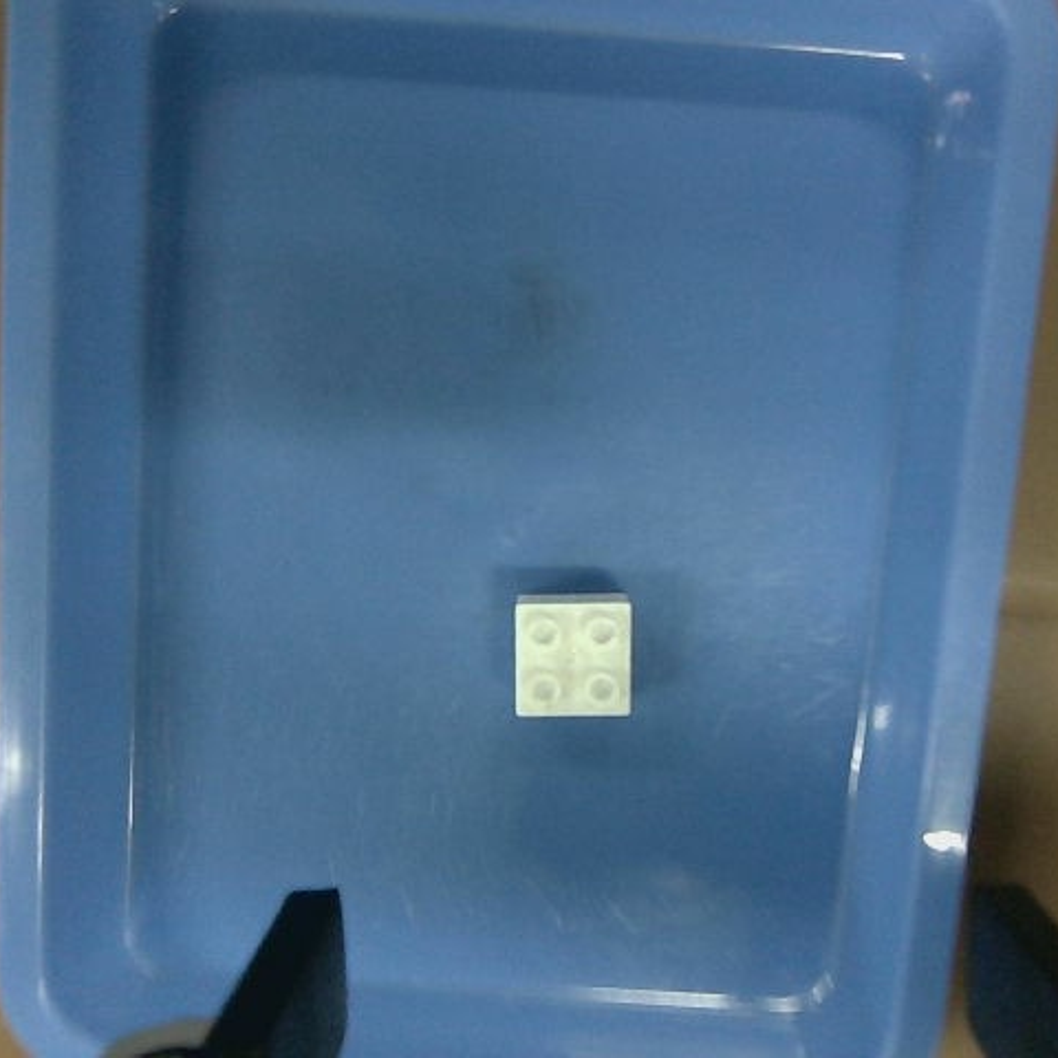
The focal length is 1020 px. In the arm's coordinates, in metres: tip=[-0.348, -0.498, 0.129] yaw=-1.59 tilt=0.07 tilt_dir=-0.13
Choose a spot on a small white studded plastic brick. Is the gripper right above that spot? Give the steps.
Small white studded plastic brick: pixel (571, 638)
Spot straight below the gripper: (626, 716)
Error right in the picture ≈ -0.015 m
Error up in the picture ≈ 0.023 m
Picture right, in the arm's axes = (cos(yaw), sin(yaw)) = (cos(-1.59), sin(-1.59)) = (-0.019, -1.000)
Picture up, in the arm's axes = (-sin(yaw), cos(yaw)) = (1.000, -0.019)
Move = error right * picture right + error up * picture up = -0.015 * (-0.019, -1.000) + 0.023 * (1.000, -0.019) = (0.023, 0.015) m
New position = tip + move = (-0.348, -0.498) + (0.023, 0.015) = (-0.325, -0.483) m
Distance to move = sqrt(0.023^2 + 0.015^2) = 0.027 m
Lined up (within 0.02 m)? 0.027 >= 0.02, so no
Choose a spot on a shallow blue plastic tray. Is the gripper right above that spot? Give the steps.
Shallow blue plastic tray: pixel (422, 314)
Spot straight below the gripper: (626, 716)
Error right in the picture ≈ -0.056 m
Error up in the picture ≈ 0.114 m
Picture right, in the arm's axes = (cos(yaw), sin(yaw)) = (cos(-1.59), sin(-1.59)) = (-0.019, -1.000)
Picture up, in the arm's axes = (-sin(yaw), cos(yaw)) = (1.000, -0.019)
Move = error right * picture right + error up * picture up = -0.056 * (-0.019, -1.000) + 0.114 * (1.000, -0.019) = (0.115, 0.054) m
New position = tip + move = (-0.348, -0.498) + (0.115, 0.054) = (-0.233, -0.444) m
Distance to move = sqrt(0.115^2 + 0.054^2) = 0.127 m
Lined up (within 0.02 m)? 0.127 >= 0.02, so no
